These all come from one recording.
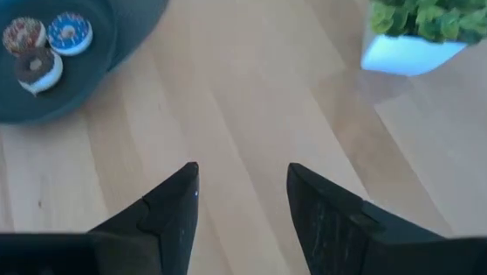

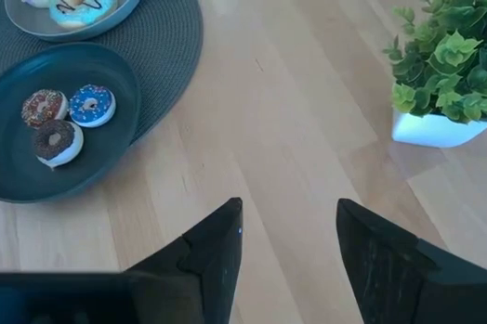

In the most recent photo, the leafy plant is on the right.
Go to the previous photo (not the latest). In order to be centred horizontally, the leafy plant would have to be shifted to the left.
